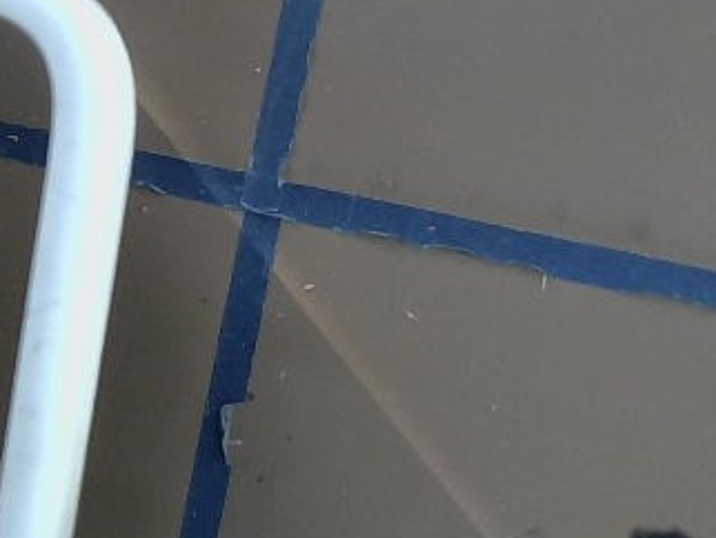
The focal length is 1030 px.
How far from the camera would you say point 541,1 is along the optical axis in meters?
0.25

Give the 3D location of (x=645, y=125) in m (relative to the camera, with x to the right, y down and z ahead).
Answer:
(0.069, -0.035, 0.255)

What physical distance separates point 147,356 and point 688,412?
0.440 feet

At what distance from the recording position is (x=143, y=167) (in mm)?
261

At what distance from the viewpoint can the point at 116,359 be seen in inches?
10.53

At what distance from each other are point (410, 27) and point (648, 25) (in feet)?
0.18

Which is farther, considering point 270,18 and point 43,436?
point 270,18

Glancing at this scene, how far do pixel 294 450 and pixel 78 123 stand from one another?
17.3 cm

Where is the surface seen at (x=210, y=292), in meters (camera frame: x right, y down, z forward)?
(-0.038, 0.006, 0.264)

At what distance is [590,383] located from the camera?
0.863ft

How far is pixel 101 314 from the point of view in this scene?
4.41 inches

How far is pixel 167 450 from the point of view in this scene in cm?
26.9

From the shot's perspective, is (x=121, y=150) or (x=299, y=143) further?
(x=299, y=143)

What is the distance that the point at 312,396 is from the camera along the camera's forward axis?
26.6cm

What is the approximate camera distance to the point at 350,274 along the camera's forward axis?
0.861 feet

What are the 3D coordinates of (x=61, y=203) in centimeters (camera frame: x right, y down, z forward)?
(-3.2, -0.7, 10.7)

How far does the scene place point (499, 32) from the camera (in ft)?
0.83

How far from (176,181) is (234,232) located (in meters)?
0.02

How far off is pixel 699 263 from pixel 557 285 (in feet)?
0.11

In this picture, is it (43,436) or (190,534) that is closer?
(43,436)

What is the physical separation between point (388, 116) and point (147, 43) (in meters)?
0.07
